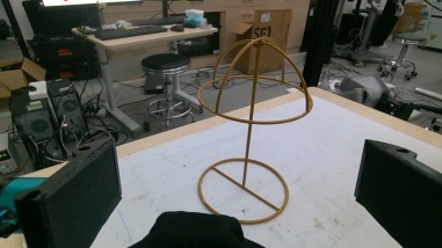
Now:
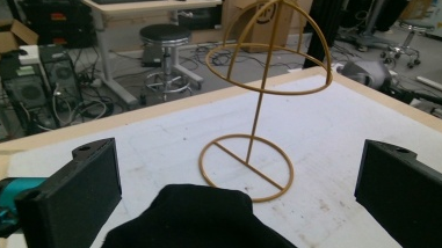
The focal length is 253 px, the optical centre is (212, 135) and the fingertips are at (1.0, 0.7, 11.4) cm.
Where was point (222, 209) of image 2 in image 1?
[208, 234]
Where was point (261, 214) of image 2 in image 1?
[258, 236]
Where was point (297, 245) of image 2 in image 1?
out of view
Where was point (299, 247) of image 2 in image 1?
out of view
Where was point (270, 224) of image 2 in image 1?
[267, 244]
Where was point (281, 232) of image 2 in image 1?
out of view
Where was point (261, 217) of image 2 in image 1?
[258, 238]
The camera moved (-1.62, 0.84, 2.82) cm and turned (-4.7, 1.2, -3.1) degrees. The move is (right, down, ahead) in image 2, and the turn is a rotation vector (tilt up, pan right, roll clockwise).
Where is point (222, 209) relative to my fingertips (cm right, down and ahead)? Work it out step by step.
Same point in image 1: (208, 234)
Lens distortion: small
With the camera's turn undone = (208, 234) rotated by (4.7, -1.2, 3.1) degrees = (198, 210)
Shift in x = 198 - 222 = -24 px
Pixels from centre = 198 - 212 = -14 px
Depth = (focal length × move right - pixels from centre × move ahead) / shift = (253 × (-1.62) - (-14) × 2.82) / (-24) = (-409.86 - (-39.48)) / (-24) = -370.38 / (-24) = 15.4 cm
Right of the camera = (x - centre x) × depth / focal length = (222 - 212) × 15.4 / 253 = 0.6 cm
Down from the camera = (y - centre y) × depth / focal length = (209 - 135) × 15.4 / 253 = 4.5 cm
From the fingertips = (right, down, depth) - fingertips = (0.6, 4.5, 15.4) - (1.0, 0.7, 11.4) = (-0.4, 3.8, 4.0) cm
Would closing now pinch that exact spot? no
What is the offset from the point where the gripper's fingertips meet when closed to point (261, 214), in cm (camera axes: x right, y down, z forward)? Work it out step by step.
Same point in image 1: (258, 236)
Lens distortion: small
With the camera's turn undone = (258, 236) rotated by (4.7, -1.2, 3.1) degrees = (247, 214)
Shift in x = 247 - 261 = -14 px
Pixels from centre = 247 - 212 = 35 px
Depth = (focal length × move right - pixels from centre × move ahead) / shift = (253 × (-1.62) - 35 × 2.82) / (-14) = (-409.86 - 98.7) / (-14) = -508.56 / (-14) = 36.3 cm
Right of the camera = (x - centre x) × depth / focal length = (261 - 212) × 36.3 / 253 = 7.0 cm
Down from the camera = (y - centre y) × depth / focal length = (214 - 135) × 36.3 / 253 = 11.3 cm
From the fingertips = (right, down, depth) - fingertips = (7.0, 11.3, 36.3) - (1.0, 0.7, 11.4) = (6.0, 10.6, 24.9) cm
Would closing now pinch that exact spot? no
